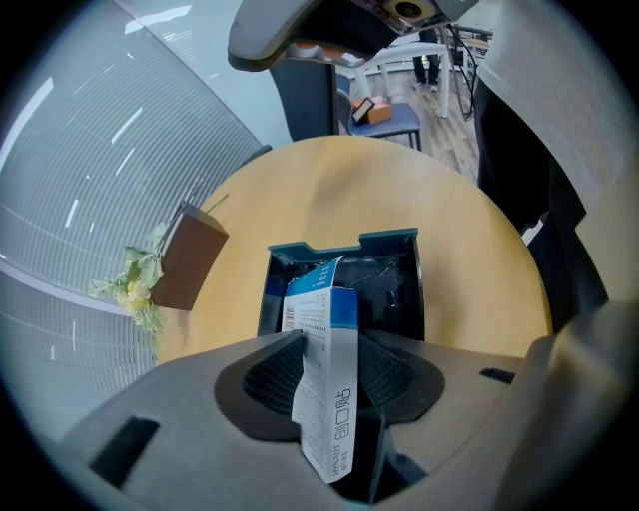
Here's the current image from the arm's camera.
From where this photo was taken, how far away is the open box at pixel [327, 369]?
A) 39 mm
B) 20 mm
C) 77 mm
D) 10 mm
-> C) 77 mm
Which sits closer to the camera, the surface at [201, 333] or the surface at [303, 331], in this frame?
A) the surface at [303, 331]
B) the surface at [201, 333]
-> A) the surface at [303, 331]
Hey, which is nearer the camera, the surface at [214, 344] or the surface at [201, 295]?
A) the surface at [201, 295]
B) the surface at [214, 344]
-> B) the surface at [214, 344]
Ranking the surface at [277, 141] and the surface at [371, 163] by distance from the camera, which comes out farther?
A) the surface at [371, 163]
B) the surface at [277, 141]
-> B) the surface at [277, 141]
Depth estimate for the surface at [231, 319], please.
A) 199 mm
B) 359 mm
-> A) 199 mm
Judging from the image, how far is the open box at pixel [327, 369] from the surface at [303, 331]?
A) 33 mm
B) 49 mm
-> A) 33 mm
How far is the surface at [277, 141] to the surface at [371, 163]?
A) 1764 mm
B) 643 mm
C) 1065 mm
D) 2923 mm
-> C) 1065 mm
